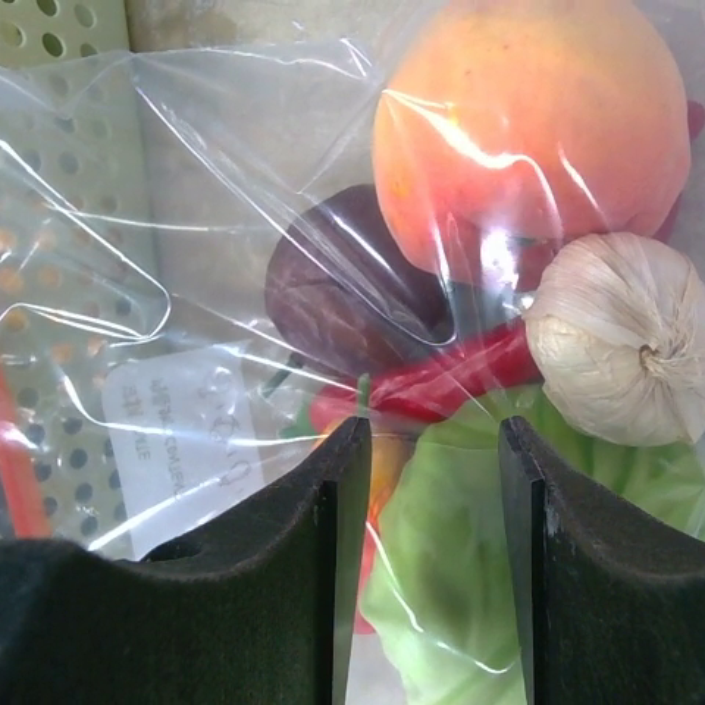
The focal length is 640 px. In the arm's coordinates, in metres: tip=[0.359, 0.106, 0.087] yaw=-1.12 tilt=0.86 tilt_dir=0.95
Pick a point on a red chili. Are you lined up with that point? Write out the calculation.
Red chili: at (417, 392)
Spot straight below the gripper: (463, 414)
Error right in the picture: about -0.015 m
Error up in the picture: about 0.004 m
Picture right, in the arm's axes = (cos(yaw), sin(yaw)) = (cos(-1.12), sin(-1.12)) = (0.436, -0.900)
Picture up, in the arm's axes = (-sin(yaw), cos(yaw)) = (0.900, 0.436)
Move = error right * picture right + error up * picture up = -0.015 * (0.436, -0.900) + 0.004 * (0.900, 0.436) = (-0.003, 0.015) m
Target = tip + move = (0.359, 0.106) + (-0.003, 0.015) = (0.356, 0.121) m
Distance to move = sqrt((-0.003)^2 + 0.015^2) = 0.015 m
Lined up (within 0.02 m)? 0.015 < 0.02, so yes
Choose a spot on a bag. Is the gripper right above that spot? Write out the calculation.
Bag: at (201, 250)
Spot straight below the gripper: (463, 414)
Error right in the picture: about -0.153 m
Error up in the picture: about 0.043 m
Picture right, in the arm's axes = (cos(yaw), sin(yaw)) = (cos(-1.12), sin(-1.12)) = (0.436, -0.900)
Picture up, in the arm's axes = (-sin(yaw), cos(yaw)) = (0.900, 0.436)
Move = error right * picture right + error up * picture up = -0.153 * (0.436, -0.900) + 0.043 * (0.900, 0.436) = (-0.028, 0.156) m
Target = tip + move = (0.359, 0.106) + (-0.028, 0.156) = (0.331, 0.262) m
Distance to move = sqrt((-0.028)^2 + 0.156^2) = 0.158 m
Lined up (within 0.02 m)? 0.158 >= 0.02, so no
